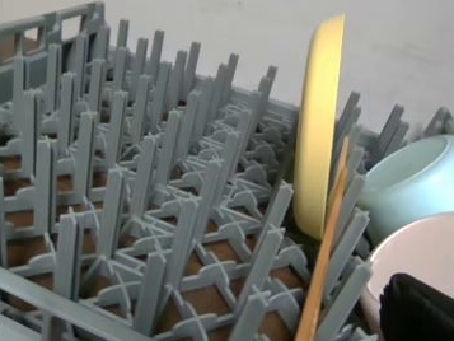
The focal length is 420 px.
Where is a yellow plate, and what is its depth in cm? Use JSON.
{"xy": [318, 108], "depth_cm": 25.7}
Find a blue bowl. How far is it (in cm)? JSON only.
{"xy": [434, 178], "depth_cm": 30.4}
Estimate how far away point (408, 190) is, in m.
0.310
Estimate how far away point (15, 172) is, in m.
0.359
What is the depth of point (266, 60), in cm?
58.3
